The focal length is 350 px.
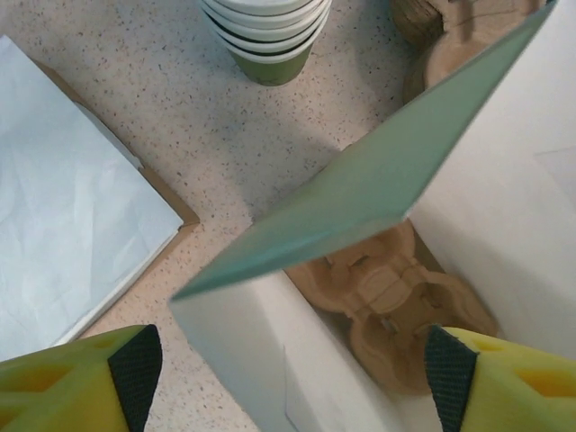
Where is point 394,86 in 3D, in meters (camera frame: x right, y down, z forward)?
(0.102, -0.123, 0.335)

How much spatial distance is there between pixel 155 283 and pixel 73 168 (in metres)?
0.131

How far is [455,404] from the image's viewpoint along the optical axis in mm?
77

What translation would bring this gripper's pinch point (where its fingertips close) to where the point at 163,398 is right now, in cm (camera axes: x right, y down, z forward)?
(-12.8, 15.1, 25.9)

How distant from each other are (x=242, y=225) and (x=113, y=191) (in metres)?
0.118

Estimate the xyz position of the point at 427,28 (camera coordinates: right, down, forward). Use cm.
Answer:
(10.4, -13.9, 25.8)

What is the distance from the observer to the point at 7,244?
11.17 inches

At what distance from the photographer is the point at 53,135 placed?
0.277m

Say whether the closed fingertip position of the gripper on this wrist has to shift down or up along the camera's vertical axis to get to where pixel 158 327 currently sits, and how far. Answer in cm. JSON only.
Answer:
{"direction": "down", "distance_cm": 7.7}

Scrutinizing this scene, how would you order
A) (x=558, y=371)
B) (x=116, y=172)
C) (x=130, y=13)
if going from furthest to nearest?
(x=130, y=13) > (x=116, y=172) > (x=558, y=371)

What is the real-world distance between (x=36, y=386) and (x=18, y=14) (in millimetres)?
403

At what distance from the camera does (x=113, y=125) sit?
33.7 centimetres

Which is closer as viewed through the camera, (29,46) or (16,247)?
(16,247)

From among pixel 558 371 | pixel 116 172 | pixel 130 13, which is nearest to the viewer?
pixel 558 371

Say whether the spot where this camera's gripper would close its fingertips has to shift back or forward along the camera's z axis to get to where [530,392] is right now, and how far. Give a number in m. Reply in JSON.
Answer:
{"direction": "back", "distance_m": 0.033}

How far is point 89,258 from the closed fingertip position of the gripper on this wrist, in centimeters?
25.2

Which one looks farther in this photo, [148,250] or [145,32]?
[145,32]

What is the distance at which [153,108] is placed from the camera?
0.336 meters

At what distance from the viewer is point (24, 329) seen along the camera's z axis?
288 millimetres

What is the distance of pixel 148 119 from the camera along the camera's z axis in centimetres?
33.6

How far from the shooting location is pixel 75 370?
67mm

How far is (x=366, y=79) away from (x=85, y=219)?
0.917 ft

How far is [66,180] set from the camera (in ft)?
0.917

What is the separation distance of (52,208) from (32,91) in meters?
0.094

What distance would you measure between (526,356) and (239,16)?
0.606ft

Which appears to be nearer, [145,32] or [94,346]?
[94,346]

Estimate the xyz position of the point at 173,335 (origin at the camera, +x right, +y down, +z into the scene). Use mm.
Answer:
(-115, 120, 349)
